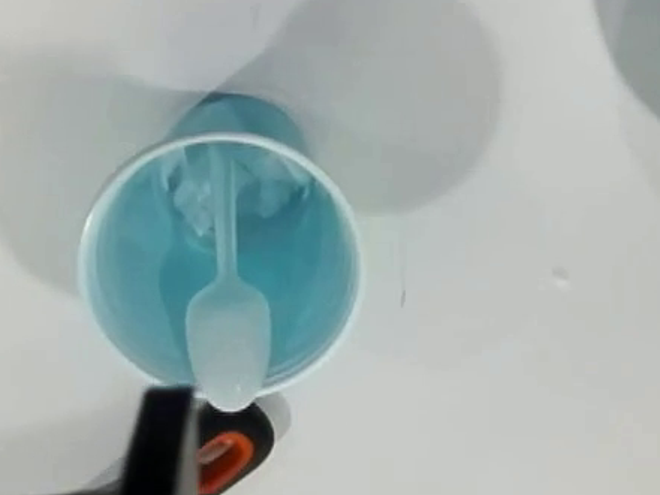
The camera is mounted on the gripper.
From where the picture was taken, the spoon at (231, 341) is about 15 inches away.
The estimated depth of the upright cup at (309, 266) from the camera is 17 inches.
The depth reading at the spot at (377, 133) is 19 inches.
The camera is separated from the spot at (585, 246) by 20 inches.
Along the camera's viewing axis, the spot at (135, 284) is 17 inches out.
